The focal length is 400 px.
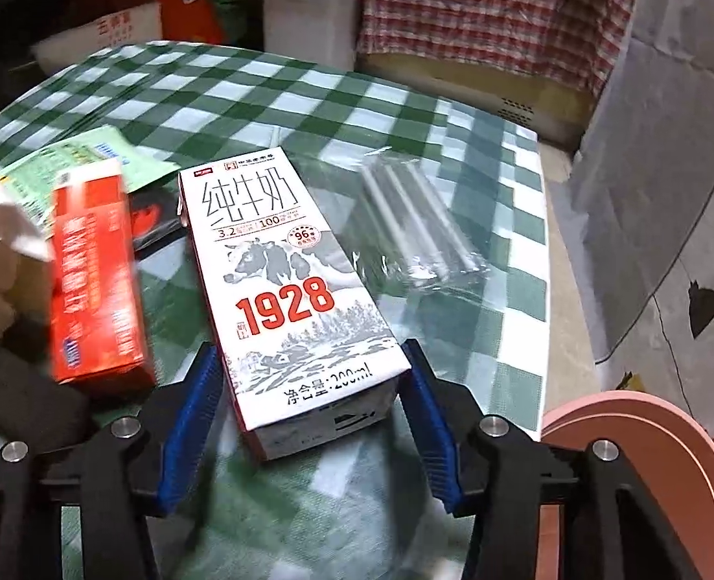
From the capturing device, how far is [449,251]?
19.5 centimetres

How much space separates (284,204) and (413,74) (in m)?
0.987

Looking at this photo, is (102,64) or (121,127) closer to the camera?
(121,127)

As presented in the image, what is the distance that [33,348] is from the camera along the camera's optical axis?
4.88 inches

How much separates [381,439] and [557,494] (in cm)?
7.3

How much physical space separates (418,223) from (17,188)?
22.4 cm

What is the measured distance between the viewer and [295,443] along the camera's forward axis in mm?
113

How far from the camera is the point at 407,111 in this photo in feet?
0.966

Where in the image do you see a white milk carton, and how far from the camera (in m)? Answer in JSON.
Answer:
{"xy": [289, 297], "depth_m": 0.118}

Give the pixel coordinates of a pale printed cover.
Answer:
[698, 153]

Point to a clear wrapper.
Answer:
(412,225)

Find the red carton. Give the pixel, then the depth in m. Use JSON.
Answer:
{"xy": [94, 276], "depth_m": 0.122}

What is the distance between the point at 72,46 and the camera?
34.5 centimetres

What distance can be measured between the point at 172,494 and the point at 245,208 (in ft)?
0.343

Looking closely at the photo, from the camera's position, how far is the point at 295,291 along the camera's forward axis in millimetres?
119

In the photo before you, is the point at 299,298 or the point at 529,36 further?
the point at 529,36

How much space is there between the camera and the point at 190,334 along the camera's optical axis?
5.79 inches

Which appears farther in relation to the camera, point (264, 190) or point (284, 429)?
point (264, 190)

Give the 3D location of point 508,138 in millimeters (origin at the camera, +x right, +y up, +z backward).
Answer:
(128, 120, -294)

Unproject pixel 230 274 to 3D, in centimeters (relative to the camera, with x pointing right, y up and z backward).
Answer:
(-4.0, 0.5, -12.1)

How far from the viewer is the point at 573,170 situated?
84.9 centimetres
